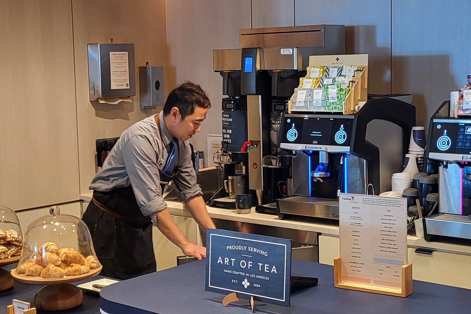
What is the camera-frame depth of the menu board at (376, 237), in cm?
251.3
